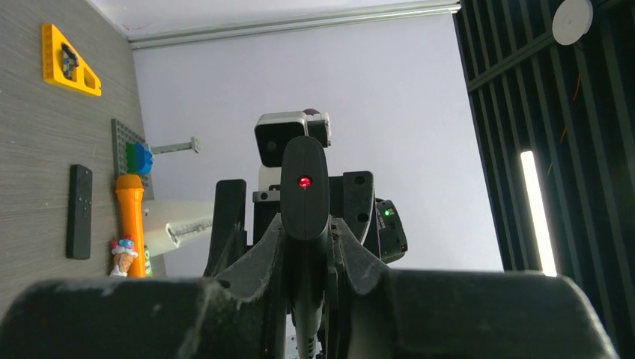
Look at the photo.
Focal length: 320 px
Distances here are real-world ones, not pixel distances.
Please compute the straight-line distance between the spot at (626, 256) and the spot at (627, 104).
83.2 cm
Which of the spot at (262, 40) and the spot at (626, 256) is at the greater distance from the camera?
The spot at (626, 256)
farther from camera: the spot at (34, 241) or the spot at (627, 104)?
The spot at (627, 104)
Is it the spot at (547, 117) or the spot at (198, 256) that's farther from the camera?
The spot at (547, 117)
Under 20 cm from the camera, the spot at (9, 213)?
Nope
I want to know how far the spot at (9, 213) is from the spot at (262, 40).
71.9 cm
